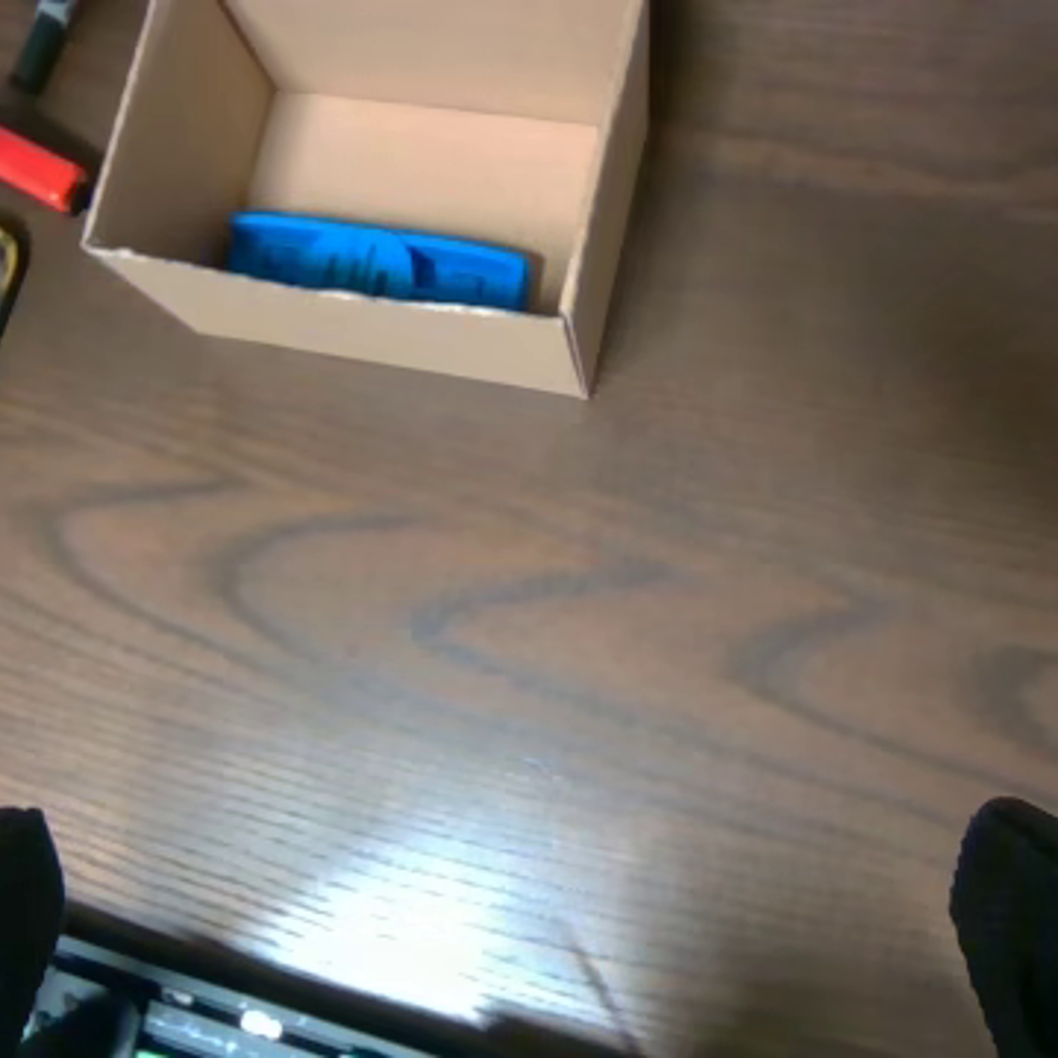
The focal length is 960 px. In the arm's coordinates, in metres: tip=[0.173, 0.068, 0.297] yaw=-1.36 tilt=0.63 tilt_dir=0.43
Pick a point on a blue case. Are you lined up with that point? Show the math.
Blue case: at (307, 251)
Going straight down, the gripper lands at: (619, 743)
Error right in the picture ≈ -0.132 m
Error up in the picture ≈ 0.213 m
Picture right, in the arm's axes = (cos(yaw), sin(yaw)) = (cos(-1.36), sin(-1.36)) = (0.209, -0.978)
Picture up, in the arm's axes = (-sin(yaw), cos(yaw)) = (0.978, 0.209)
Move = error right × picture right + error up × picture up = -0.132 × (0.209, -0.978) + 0.213 × (0.978, 0.209) = (0.181, 0.174) m
Goal = tip + move = (0.173, 0.068) + (0.181, 0.174) = (0.354, 0.242) m
Distance to move = √(0.181² + 0.174²) = 0.251 m
Lined up (within 0.02 m)? 0.251 ≥ 0.02, so no
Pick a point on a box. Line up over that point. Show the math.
Box: at (424, 116)
Going straight down, the gripper lands at: (619, 743)
Error right in the picture ≈ -0.087 m
Error up in the picture ≈ 0.293 m
Picture right, in the arm's axes = (cos(yaw), sin(yaw)) = (cos(-1.36), sin(-1.36)) = (0.209, -0.978)
Picture up, in the arm's axes = (-sin(yaw), cos(yaw)) = (0.978, 0.209)
Move = error right × picture right + error up × picture up = -0.087 × (0.209, -0.978) + 0.293 × (0.978, 0.209) = (0.268, 0.146) m
Goal = tip + move = (0.173, 0.068) + (0.268, 0.146) = (0.441, 0.214) m
Distance to move = √(0.268² + 0.146²) = 0.305 m
Lined up already (within 0.02 m)? 0.305 ≥ 0.02, so no
